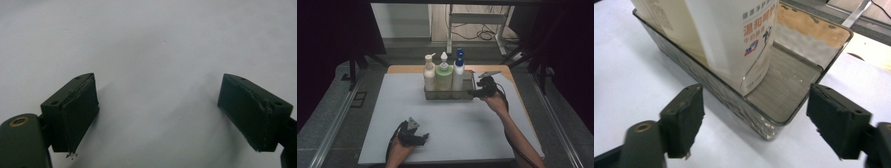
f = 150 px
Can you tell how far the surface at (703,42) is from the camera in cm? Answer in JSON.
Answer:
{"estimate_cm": 13.4}
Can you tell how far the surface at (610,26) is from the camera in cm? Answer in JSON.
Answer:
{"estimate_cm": 32.6}
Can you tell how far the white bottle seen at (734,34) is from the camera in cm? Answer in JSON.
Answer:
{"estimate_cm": 12.1}
